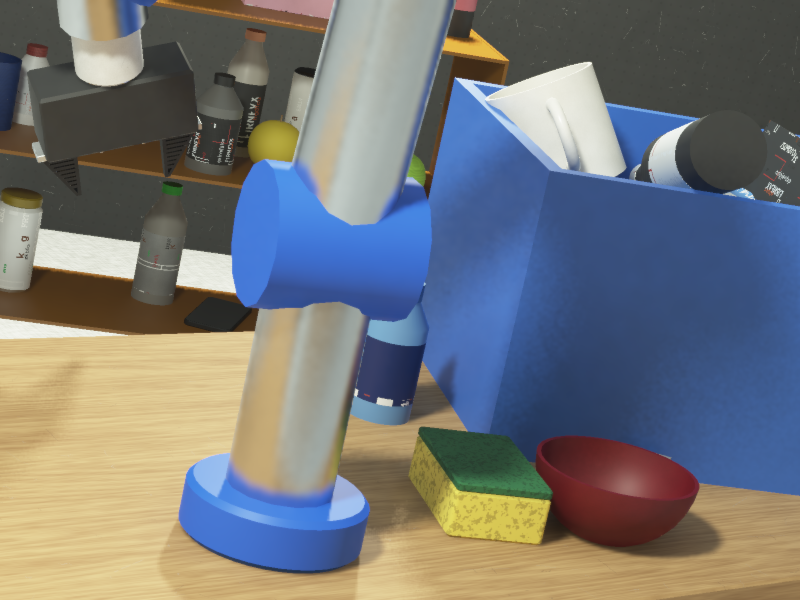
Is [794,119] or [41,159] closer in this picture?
[41,159]

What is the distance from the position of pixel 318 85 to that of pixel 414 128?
0.205 ft

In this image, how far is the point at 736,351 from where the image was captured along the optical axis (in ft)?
5.841

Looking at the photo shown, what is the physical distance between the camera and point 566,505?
1615 millimetres

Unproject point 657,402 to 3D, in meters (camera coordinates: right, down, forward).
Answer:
(0.191, 0.076, 1.780)

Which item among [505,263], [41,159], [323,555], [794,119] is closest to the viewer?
[323,555]

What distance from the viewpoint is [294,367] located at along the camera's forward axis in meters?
1.461

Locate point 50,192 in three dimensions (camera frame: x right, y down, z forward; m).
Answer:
(-0.686, -0.211, 4.699)

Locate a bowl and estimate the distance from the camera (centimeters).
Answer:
[617, 475], 170.1 centimeters

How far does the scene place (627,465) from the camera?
1.701 m

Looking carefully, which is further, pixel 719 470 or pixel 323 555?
pixel 719 470

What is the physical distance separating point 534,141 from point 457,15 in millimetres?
1642

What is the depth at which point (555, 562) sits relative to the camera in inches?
62.51

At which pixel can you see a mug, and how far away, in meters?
[565,118], 1.841 meters

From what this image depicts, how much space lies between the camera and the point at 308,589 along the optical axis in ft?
4.784

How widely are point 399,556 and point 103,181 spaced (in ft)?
10.672

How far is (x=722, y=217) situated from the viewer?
5.724 feet

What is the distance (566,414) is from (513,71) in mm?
3110

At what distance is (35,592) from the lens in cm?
137.2
